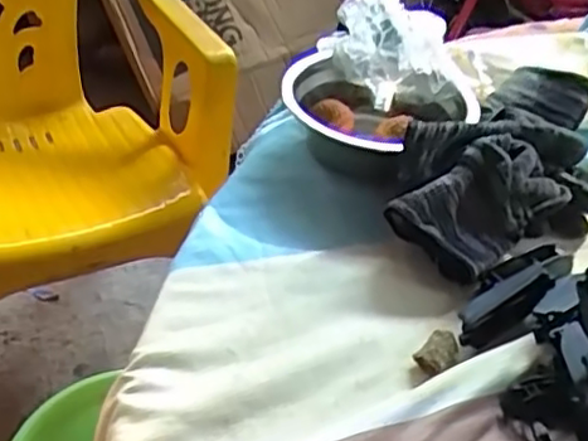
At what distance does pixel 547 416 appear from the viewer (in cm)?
41.1

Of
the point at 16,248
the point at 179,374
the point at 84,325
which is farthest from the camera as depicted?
the point at 84,325

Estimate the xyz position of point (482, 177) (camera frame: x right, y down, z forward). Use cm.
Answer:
(11.7, -2.7, 50.0)

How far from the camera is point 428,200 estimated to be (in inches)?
18.94

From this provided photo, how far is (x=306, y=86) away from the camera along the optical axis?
0.600m

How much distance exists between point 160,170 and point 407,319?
95.0 cm

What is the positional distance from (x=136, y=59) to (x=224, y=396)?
2.171 m

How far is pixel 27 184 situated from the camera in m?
1.373

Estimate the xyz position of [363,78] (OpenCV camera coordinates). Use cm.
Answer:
(5.2, -10.8, 60.2)

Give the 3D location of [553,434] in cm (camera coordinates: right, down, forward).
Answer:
(12.8, 10.6, 40.7)

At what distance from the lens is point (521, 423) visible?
407 millimetres

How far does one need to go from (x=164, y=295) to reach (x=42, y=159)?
3.325 ft

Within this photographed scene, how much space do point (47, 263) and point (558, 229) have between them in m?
0.778

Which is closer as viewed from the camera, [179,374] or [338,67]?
[179,374]

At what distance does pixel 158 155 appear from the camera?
1342 millimetres

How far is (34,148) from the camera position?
1.416m

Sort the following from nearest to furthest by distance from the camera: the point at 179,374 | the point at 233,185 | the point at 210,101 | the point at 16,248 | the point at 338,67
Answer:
1. the point at 179,374
2. the point at 233,185
3. the point at 338,67
4. the point at 16,248
5. the point at 210,101

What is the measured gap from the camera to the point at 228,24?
83.93 inches

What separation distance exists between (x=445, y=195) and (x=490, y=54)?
0.224 m

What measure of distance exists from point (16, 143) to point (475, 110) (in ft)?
3.504

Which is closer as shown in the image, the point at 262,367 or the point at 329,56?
the point at 262,367

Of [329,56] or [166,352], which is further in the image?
[329,56]

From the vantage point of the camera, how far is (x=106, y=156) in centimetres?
130.1
